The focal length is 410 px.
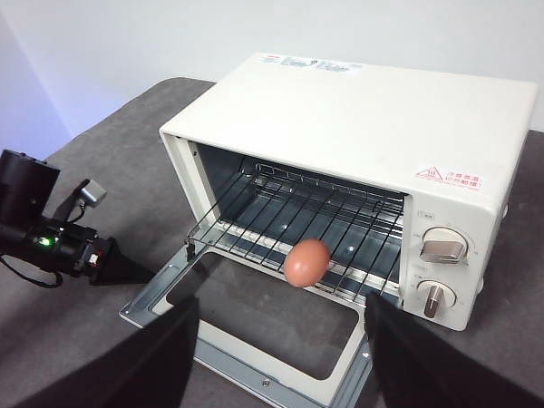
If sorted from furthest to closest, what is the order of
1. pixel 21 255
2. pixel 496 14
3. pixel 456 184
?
pixel 496 14, pixel 21 255, pixel 456 184

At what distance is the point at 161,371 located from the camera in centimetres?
9.2

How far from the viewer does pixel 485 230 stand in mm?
320

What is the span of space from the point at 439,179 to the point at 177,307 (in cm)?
28.5

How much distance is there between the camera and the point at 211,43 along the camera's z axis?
91.3cm

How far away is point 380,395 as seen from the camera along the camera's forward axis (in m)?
0.414

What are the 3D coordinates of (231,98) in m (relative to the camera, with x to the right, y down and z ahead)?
(-0.049, -0.128, 0.497)

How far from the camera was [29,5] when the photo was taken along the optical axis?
111.7cm

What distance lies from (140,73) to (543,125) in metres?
0.921

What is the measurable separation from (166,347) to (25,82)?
4.868ft

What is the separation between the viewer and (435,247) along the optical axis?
34.7 cm

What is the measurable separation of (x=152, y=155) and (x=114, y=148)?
0.329ft

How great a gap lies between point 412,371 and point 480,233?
0.275 m

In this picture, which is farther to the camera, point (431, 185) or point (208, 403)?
point (208, 403)

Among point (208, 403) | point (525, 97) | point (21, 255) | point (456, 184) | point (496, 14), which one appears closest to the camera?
point (456, 184)

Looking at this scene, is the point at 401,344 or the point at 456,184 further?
the point at 456,184

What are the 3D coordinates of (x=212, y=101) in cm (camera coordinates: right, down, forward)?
(-7.2, -12.5, 50.1)

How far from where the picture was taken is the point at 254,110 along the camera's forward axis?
0.469 metres

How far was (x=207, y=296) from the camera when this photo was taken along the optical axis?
53.9 centimetres

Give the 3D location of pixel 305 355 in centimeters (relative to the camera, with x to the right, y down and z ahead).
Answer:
(3.7, 17.1, 45.8)

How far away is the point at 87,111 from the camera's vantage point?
1.320 meters

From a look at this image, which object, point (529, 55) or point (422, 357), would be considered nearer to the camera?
point (422, 357)

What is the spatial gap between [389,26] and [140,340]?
72.8 cm
